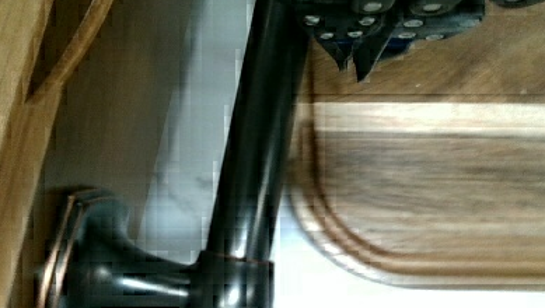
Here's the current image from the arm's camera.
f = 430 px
Input: Let me know whether point (x=359, y=294) is farther from the camera than 0.09 m. Yes or no?
Output: Yes
Input: Let me know whether point (x=202, y=49) is farther from the camera than 0.11 m. Yes or no?
Output: Yes
Input: Let me know whether point (x=465, y=298) is farther from the camera than 0.3 m. Yes or no?
Output: No
Input: Let me know whether point (x=429, y=296) is farther from the camera than 0.3 m. Yes or no?
Output: No
Input: Let me know whether point (x=294, y=188) is farther from the camera than 0.4 m. Yes or no?
Output: No
Input: Let me know whether point (x=433, y=129) is farther from the camera than 0.16 m. Yes or no?
Output: Yes
